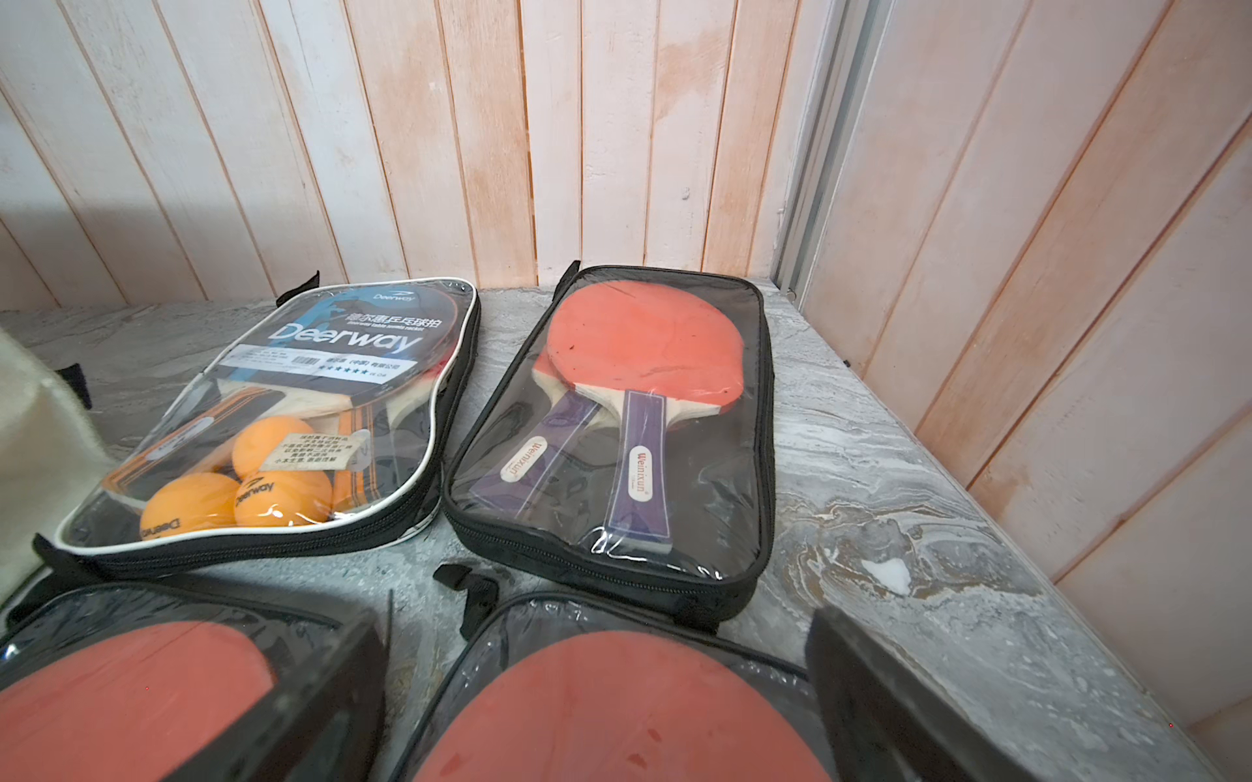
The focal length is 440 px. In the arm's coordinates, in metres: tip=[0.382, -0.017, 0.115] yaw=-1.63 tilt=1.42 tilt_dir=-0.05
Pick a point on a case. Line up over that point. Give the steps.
Case: pixel (632, 511)
Spot straight below the gripper: (612, 769)
Error right in the image ≈ 0.010 m
Error up in the image ≈ 0.094 m
Image right, in the arm's axes = (cos(yaw), sin(yaw)) = (cos(-1.63), sin(-1.63)) = (-0.059, -0.998)
Image up, in the arm's axes = (-sin(yaw), cos(yaw)) = (0.998, -0.059)
Move = error right · image right + error up · image up = 0.010 · (-0.059, -0.998) + 0.094 · (0.998, -0.059) = (0.093, -0.016) m
Target = tip + move = (0.382, -0.017) + (0.093, -0.016) = (0.475, -0.033) m
Length of the move = √(0.093² + (-0.016)²) = 0.094 m
Lined up before the move (within 0.02 m)? 0.094 ≥ 0.02, so no
